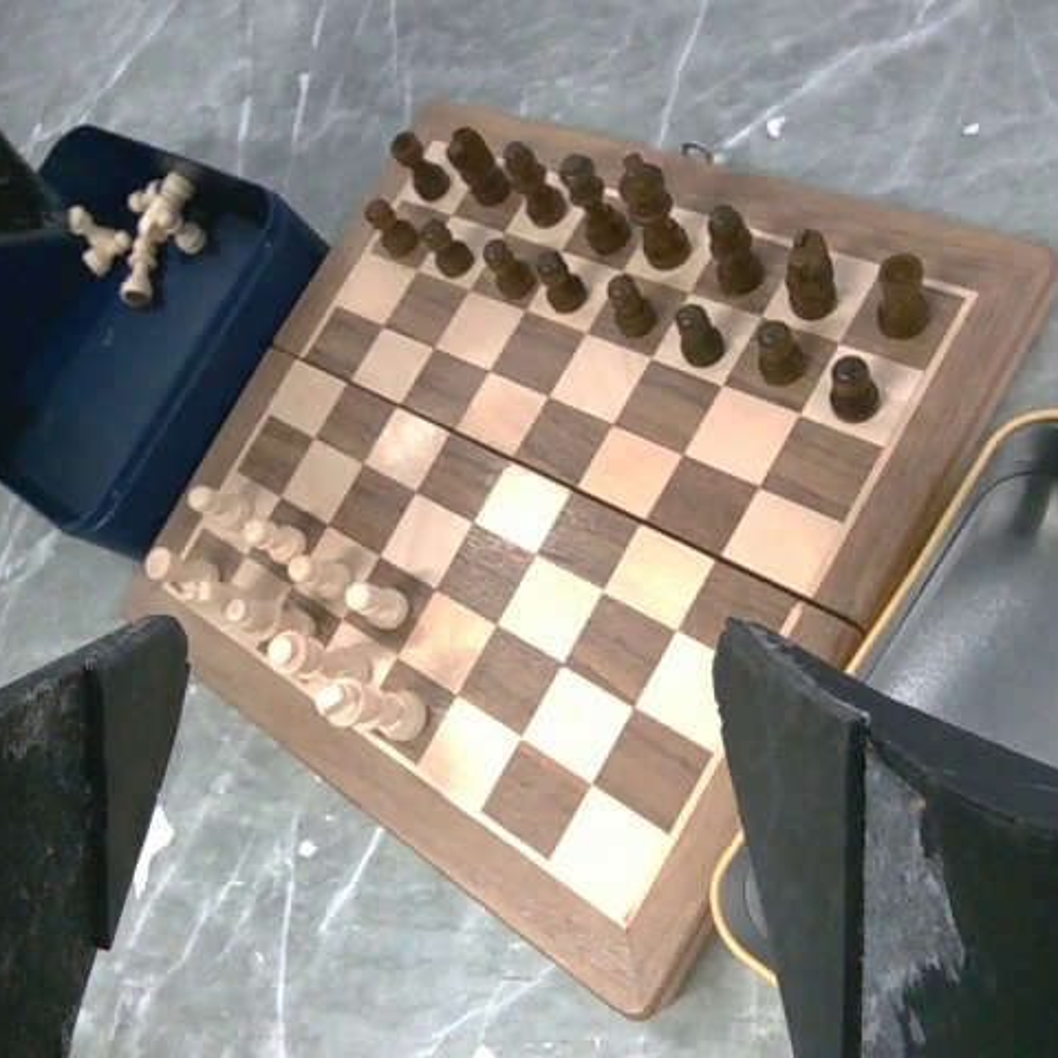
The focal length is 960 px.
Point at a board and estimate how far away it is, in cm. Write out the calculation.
Location: (600, 497)
Edge pixels: (384, 823), (742, 172)
Apparent size = √((742 - 384)² + (823 - 172)²) = 743 px
Physical size ≈ 28.6 cm
Depth = focal length × physical size / apparent size = 960 × 28.6 / 743 = 37.0 cm
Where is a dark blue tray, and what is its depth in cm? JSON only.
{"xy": [73, 386], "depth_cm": 53.8}
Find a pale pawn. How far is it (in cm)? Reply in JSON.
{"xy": [373, 600], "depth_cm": 35.9}
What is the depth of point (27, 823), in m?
0.099
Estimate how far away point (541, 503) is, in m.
0.366
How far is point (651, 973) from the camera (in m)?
0.300
